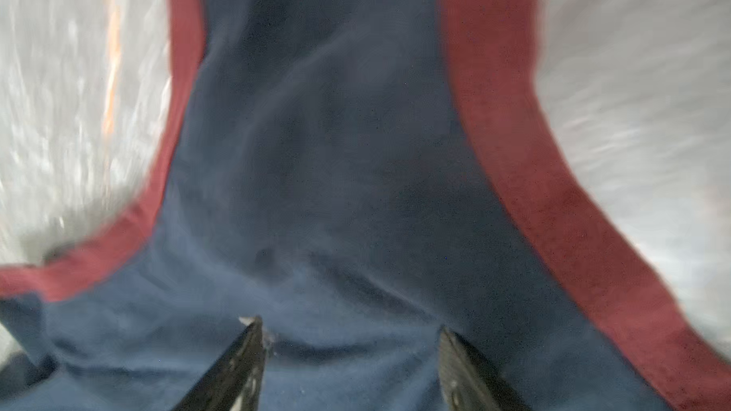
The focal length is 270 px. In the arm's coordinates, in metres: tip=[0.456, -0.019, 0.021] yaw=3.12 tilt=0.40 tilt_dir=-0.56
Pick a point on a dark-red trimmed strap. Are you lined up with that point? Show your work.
Dark-red trimmed strap: pixel (93, 261)
Going straight down, the gripper lands at: (361, 312)
Error right in the image ≈ -0.164 m
Error up in the image ≈ -0.009 m (as if seen from straight overhead; perspective puts the point's pixel above the landing spot)
Image right, in the arm's axes = (cos(yaw), sin(yaw)) = (cos(3.12), sin(3.12)) = (-1.000, 0.022)
Image up, in the arm's axes = (-sin(yaw), cos(yaw)) = (-0.022, -1.000)
Move = error right × image right + error up × image up = -0.164 × (-1.000, 0.022) + (-0.009) × (-0.022, -1.000) = (0.164, 0.005) m
New position = tip + move = (0.456, -0.019) + (0.164, 0.005) = (0.620, -0.014) m
Distance to move = √(0.164² + 0.005²) = 0.164 m
Lined up (within 0.02 m)? 0.164 ≥ 0.02, so no
